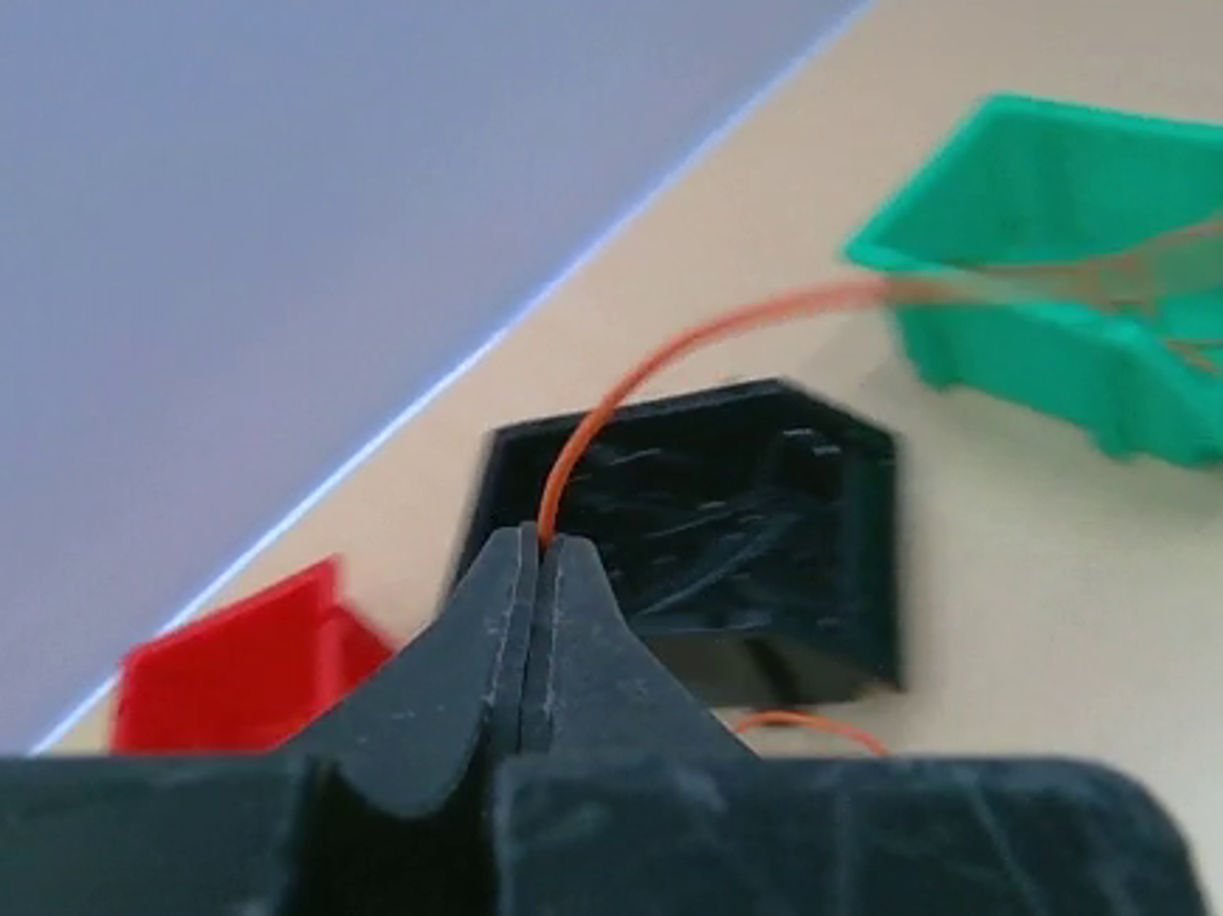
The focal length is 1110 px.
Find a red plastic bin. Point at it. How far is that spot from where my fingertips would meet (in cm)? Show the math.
Where the fingertips would meet: at (545, 553), depth ≈ 14.9 cm
Red plastic bin: at (232, 683), depth ≈ 52.9 cm
Ahead = object depth - fingertip depth = 52.9 - 14.9 = 38.0 cm
Right of the fingertips ≈ -16.5 cm
Down from the fingertips ≈ 10.4 cm
Distance = √(ahead² + right² + down²) = √(38.0² + (-16.5)² + 10.4²) = 42.7 cm
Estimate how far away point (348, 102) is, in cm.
59.2
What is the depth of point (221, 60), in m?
0.546
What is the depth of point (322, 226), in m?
0.612
